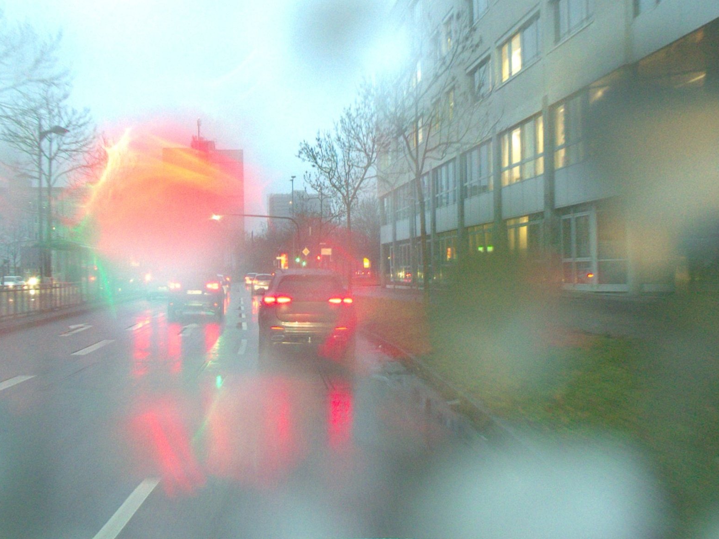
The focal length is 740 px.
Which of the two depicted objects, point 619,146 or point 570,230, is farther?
point 570,230

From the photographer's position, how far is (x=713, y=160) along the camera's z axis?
17.8 meters

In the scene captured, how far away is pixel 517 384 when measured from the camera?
29.4 ft

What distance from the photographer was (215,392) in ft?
31.1

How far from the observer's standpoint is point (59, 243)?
31.0m

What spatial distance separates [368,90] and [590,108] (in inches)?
389

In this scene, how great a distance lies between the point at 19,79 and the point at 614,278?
698 inches

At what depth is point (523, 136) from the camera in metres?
29.5

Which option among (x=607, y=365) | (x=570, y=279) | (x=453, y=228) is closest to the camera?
(x=607, y=365)

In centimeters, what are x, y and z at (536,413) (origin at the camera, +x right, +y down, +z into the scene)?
(175, 136, 740)

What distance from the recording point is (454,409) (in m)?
8.71

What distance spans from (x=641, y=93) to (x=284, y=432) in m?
19.0

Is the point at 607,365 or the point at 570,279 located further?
the point at 570,279

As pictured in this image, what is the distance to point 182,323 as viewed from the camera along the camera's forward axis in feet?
81.2

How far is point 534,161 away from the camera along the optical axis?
28.3 m

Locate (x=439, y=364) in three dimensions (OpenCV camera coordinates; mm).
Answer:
(1223, 1394, 11478)

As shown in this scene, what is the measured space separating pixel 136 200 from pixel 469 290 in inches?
778

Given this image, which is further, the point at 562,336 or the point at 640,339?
the point at 562,336

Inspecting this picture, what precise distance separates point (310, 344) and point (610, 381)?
6198 mm

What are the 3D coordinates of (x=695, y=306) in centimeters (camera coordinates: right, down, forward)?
(809, 84, 1812)

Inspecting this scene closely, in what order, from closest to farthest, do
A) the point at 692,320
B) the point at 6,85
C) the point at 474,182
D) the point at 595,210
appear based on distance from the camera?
the point at 692,320
the point at 6,85
the point at 595,210
the point at 474,182

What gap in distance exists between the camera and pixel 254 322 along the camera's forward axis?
1316 cm

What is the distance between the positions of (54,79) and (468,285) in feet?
78.0
